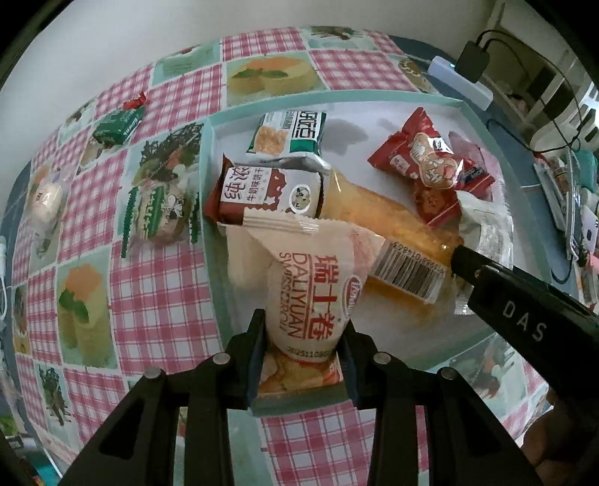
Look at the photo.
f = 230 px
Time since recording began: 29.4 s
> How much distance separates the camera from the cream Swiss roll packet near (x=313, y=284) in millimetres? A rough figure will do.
The distance from the camera to the cream Swiss roll packet near (x=313, y=284) comes out to 86 millimetres.
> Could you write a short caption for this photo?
A black gripper reaches into a tray of packaged snacks on a checked tablecloth.
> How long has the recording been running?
29.4 seconds
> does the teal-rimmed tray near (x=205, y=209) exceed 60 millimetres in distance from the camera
Yes
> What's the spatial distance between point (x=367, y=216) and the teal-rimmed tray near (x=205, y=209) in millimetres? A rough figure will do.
From point (x=367, y=216) to the teal-rimmed tray near (x=205, y=209) it is 103 millimetres.
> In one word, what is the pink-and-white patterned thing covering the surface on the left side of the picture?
Tablecloth
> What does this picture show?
A black gripper holds a wrapped snack over a pale tray of assorted packaged treats, with a few more packets lying on a patterned tablecloth to the left.
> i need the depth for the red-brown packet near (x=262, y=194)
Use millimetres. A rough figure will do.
The depth of the red-brown packet near (x=262, y=194) is 145 millimetres.
